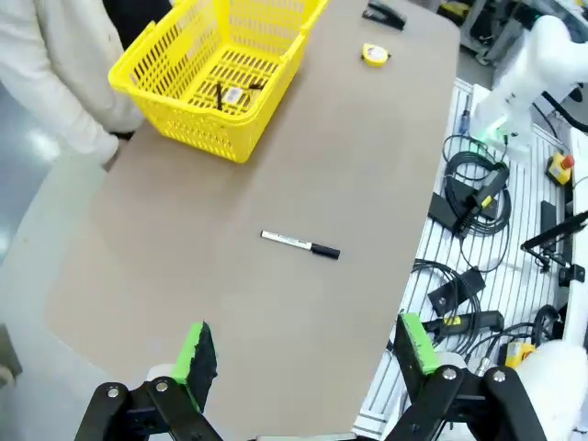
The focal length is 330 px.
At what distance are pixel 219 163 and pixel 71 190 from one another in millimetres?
1410

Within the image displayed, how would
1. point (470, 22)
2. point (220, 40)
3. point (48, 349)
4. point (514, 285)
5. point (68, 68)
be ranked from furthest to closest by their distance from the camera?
point (470, 22)
point (48, 349)
point (514, 285)
point (220, 40)
point (68, 68)

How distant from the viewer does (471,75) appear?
1.961 m

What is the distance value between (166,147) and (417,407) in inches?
24.73

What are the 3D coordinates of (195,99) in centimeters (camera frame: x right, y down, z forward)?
(-21.7, -28.4, 63.0)

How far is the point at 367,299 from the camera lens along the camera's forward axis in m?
0.546

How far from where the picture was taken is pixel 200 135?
0.520 m

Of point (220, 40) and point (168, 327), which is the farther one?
point (220, 40)

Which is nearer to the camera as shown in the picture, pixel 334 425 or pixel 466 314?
pixel 334 425

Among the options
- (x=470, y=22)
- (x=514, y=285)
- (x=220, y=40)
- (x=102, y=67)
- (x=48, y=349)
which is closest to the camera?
(x=102, y=67)

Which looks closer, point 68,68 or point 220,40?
point 68,68

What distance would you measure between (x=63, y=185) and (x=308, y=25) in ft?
5.487

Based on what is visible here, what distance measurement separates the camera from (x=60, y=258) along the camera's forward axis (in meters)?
1.389

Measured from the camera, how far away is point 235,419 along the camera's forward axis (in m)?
0.470

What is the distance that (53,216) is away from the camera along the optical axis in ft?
4.740

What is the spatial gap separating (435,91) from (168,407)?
2.678 feet

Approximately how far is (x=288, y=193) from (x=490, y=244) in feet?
1.783

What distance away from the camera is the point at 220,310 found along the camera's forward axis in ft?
1.705

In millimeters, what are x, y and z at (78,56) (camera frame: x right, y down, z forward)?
(-412, -335, 457)

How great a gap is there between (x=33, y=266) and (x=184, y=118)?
1563 millimetres

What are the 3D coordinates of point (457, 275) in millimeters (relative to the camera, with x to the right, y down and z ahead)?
(356, 88, 683)

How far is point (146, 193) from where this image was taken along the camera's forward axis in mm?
565

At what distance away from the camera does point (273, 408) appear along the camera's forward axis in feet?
1.578
